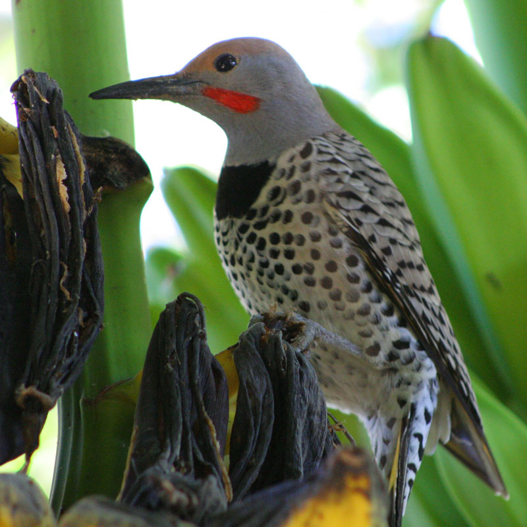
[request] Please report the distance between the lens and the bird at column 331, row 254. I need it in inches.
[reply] 14.9 in
